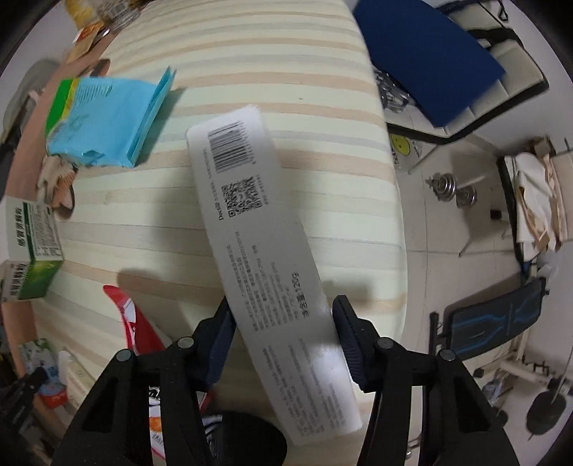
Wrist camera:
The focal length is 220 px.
How long would a straight line from the spot seen at x=447, y=229 to the surface at x=287, y=255 be?
Answer:
About 112.8cm.
What's the distance to the spot seen at x=447, y=229 from the camera position?
Answer:
The spot seen at x=447, y=229 sits about 88.0cm away.
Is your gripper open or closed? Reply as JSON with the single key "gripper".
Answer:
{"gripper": "open"}
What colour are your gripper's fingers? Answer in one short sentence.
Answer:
My gripper's fingers are black.
What's the z-distance of the surface at x=113, y=160 from the camera?
Answer:
I'd estimate 12.6cm.
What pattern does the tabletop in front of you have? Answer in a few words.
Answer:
Light and tan stripes
